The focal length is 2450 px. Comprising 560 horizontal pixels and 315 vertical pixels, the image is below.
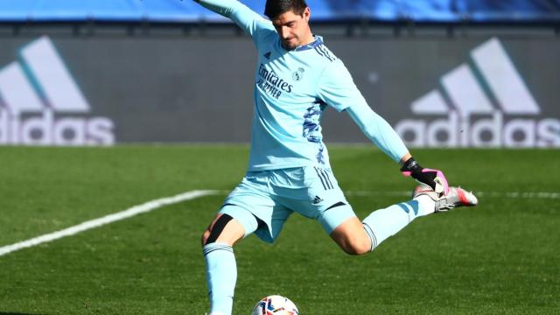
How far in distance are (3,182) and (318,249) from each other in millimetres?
11986

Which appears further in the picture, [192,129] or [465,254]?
[192,129]

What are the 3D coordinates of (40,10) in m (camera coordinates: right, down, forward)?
(-4.99, -3.07, 50.94)

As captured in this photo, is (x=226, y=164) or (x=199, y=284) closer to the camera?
(x=199, y=284)

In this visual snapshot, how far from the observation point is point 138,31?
166 feet

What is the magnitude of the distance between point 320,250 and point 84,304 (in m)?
5.52

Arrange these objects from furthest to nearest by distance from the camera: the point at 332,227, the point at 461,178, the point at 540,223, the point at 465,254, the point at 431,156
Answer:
the point at 431,156 → the point at 461,178 → the point at 540,223 → the point at 465,254 → the point at 332,227

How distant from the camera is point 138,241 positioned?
2247cm

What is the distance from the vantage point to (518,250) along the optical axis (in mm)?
21500

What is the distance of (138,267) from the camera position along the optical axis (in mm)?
19625

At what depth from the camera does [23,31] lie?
49.9 m

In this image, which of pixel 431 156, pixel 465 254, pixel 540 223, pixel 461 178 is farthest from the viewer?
pixel 431 156

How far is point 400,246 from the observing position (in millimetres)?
22094

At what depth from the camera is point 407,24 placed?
1978 inches

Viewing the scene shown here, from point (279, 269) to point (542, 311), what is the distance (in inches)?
155

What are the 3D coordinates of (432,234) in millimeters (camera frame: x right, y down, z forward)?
(1474, 748, 23609)

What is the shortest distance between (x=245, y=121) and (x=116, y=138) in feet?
8.06

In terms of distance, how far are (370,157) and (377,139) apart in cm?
2822

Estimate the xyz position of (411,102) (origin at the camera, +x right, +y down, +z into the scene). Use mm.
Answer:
(2435, -1011, 45219)

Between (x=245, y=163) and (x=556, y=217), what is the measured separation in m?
14.4

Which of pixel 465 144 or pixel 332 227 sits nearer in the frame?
pixel 332 227

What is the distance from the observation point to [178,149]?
44.9 metres

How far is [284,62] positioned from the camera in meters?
13.9
